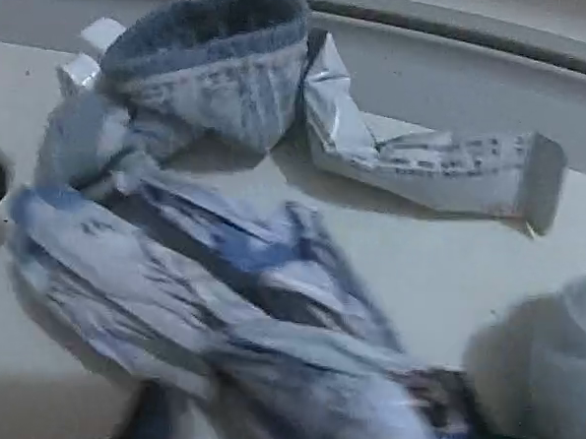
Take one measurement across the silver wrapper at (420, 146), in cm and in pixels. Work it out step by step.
True size ≈ 7.0 cm
Opposite edges: (301, 90), (556, 211)
Size in the image = √((556 − 301)² + (211 − 90)²) = 282 px
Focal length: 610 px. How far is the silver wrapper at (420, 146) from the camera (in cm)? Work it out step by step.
Distance = focal length × true size / size in the image = 610 × 7.0 / 282 = 15.1 cm
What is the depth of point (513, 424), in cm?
12.4
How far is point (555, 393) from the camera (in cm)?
10.3
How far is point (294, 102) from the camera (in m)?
0.15
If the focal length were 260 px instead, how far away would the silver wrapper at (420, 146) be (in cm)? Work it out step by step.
Distance = focal length × true size / size in the image = 260 × 7.0 / 282 = 6.5 cm
